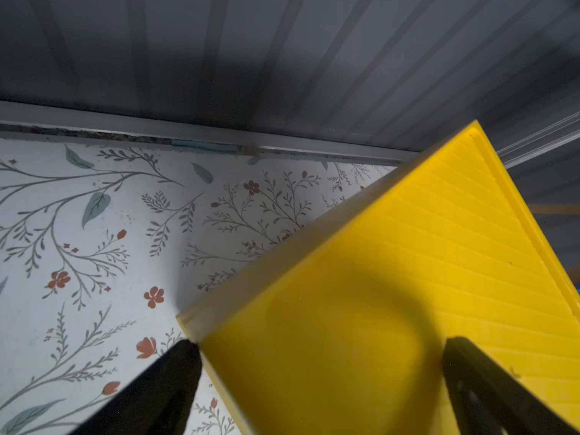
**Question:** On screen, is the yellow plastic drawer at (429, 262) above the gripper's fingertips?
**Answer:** Yes.

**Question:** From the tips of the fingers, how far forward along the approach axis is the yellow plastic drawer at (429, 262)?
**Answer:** 27 millimeters along the approach axis.

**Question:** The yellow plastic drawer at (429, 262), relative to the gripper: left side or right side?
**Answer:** My answer: right.

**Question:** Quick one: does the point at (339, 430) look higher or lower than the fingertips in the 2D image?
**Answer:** In the 2D image, the point at (339, 430) appears lower than the fingertips.

